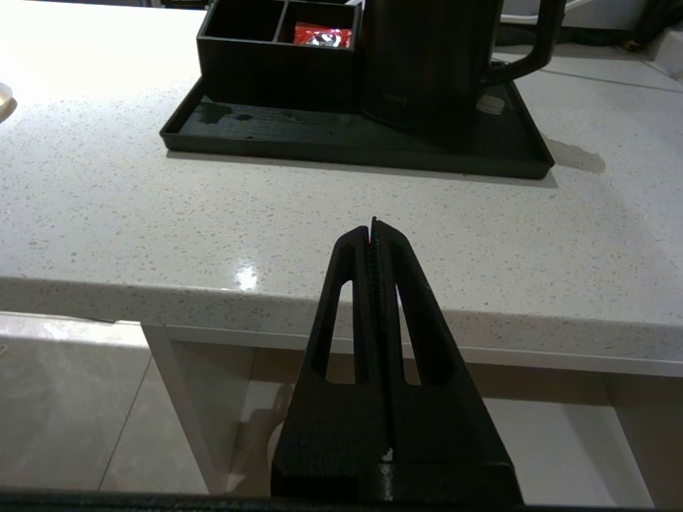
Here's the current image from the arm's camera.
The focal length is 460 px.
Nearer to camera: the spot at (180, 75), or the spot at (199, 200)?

spot at (199, 200)

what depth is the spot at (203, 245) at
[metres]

0.325

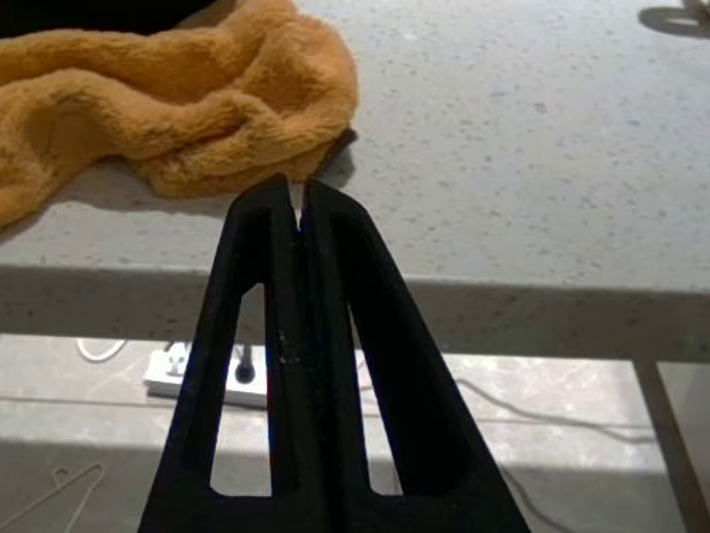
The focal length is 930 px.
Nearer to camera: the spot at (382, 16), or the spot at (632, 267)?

spot at (632, 267)

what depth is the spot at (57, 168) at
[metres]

0.346

